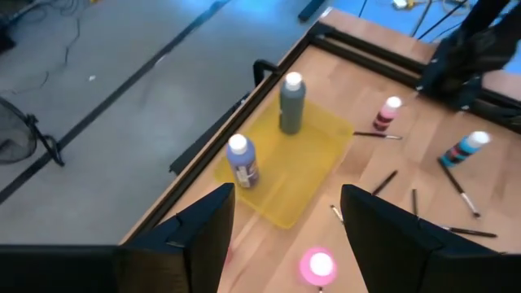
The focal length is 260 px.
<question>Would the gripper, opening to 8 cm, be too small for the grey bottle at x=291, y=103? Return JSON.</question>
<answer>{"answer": false}</answer>
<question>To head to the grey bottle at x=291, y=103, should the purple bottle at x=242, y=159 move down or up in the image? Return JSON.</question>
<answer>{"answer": "up"}</answer>
